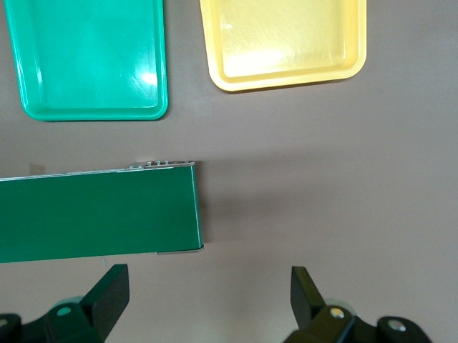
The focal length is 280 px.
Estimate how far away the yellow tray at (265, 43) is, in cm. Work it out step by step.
Physical size: about 26.5 cm
Edge pixels: (206, 45), (366, 45)
Apparent size = 366 - 206 = 160 px
Distance from the camera = focal length * physical size / apparent size = 280 * 26.5 / 160 = 46.4 cm
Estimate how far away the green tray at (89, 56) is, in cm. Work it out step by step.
Physical size: about 25.2 cm
Edge pixels: (14, 60), (164, 60)
Apparent size = 164 - 14 = 150 px
Distance from the camera = focal length * physical size / apparent size = 280 * 25.2 / 150 = 47.0 cm
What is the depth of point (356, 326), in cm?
10.0
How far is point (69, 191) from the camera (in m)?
0.460
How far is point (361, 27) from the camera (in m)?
0.451
